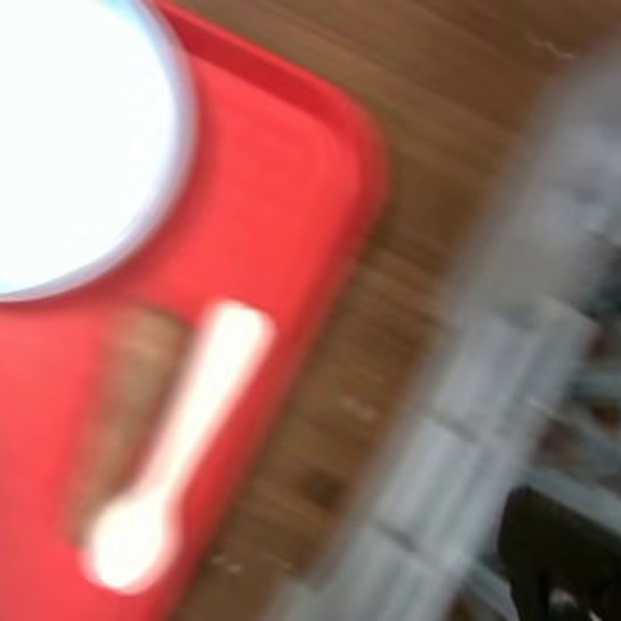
### For the white plastic spoon at (130, 551), what's the left/right correction for the gripper? Answer in m. Round it. Use signs: + is left.
+0.05

### how far till the fingertips are even with the white plastic spoon at (130, 551)
Answer in m. Round it.
0.13

